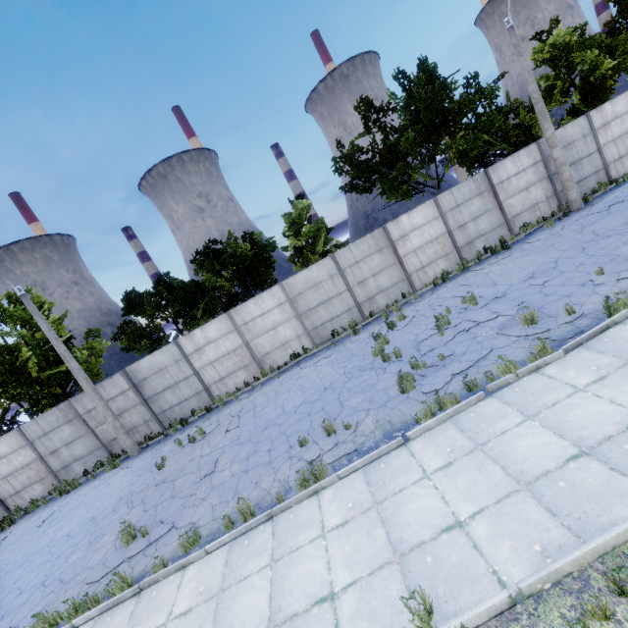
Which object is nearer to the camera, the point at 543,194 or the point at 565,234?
the point at 565,234

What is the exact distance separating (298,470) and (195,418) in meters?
10.1

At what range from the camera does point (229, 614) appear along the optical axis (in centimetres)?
482

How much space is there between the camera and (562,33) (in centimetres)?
1698

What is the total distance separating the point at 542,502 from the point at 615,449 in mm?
1251

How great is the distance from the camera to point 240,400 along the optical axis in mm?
14227

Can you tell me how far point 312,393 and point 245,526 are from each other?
16.5 ft

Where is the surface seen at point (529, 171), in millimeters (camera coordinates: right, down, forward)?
(10771, -7140, 15703)

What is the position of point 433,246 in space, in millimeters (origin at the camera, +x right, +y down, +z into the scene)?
(6007, -3387, 15820)

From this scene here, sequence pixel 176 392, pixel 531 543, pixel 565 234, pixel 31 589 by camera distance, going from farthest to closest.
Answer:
pixel 176 392
pixel 565 234
pixel 31 589
pixel 531 543

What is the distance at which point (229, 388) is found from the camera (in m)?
15.9

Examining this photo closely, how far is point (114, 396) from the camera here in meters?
15.3

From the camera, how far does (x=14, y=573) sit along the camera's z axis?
9.82 m

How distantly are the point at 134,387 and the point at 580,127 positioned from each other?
25517 mm

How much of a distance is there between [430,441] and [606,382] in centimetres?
305

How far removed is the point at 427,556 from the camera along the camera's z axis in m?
4.14

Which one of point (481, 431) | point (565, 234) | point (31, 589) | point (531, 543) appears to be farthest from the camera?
point (565, 234)

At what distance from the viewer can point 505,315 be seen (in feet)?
29.6

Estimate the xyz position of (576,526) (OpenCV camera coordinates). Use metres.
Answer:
(3.03, 2.45, 3.62)

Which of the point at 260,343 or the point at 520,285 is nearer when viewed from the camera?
the point at 520,285

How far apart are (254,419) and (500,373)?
8166 mm

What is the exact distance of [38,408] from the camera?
1733 cm

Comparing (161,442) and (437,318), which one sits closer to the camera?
(437,318)
